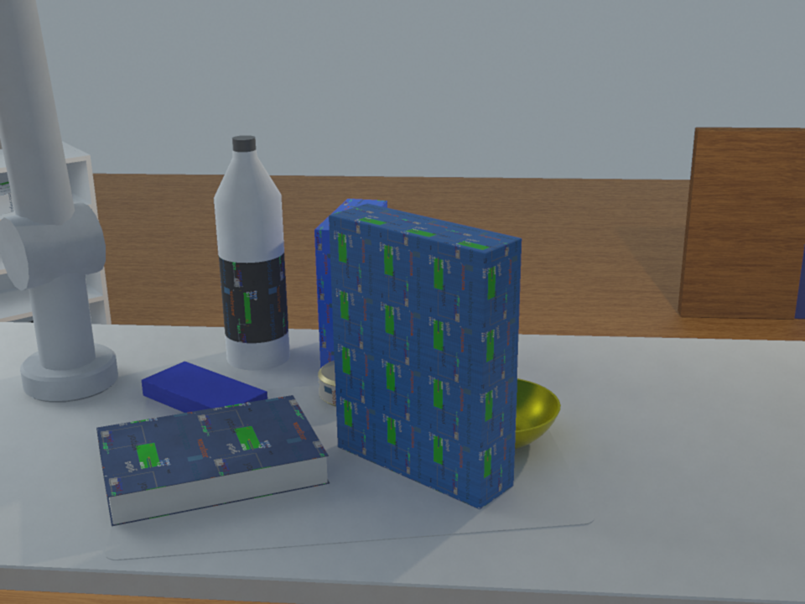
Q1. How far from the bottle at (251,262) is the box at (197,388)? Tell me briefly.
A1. Just about 0.18 meters.

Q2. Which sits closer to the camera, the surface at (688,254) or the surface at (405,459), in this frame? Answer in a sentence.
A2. The surface at (405,459) is closer.

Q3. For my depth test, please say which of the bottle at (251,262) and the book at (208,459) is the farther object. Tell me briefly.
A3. Farther: the bottle

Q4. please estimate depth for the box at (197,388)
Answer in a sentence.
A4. It's about 1.26 meters away.

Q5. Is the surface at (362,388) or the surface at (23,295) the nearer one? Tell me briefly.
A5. The surface at (362,388).

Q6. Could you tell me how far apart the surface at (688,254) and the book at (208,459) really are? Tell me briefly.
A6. Around 2.82 meters.

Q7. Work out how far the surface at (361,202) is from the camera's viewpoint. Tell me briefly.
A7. 1.39 meters, roughly.

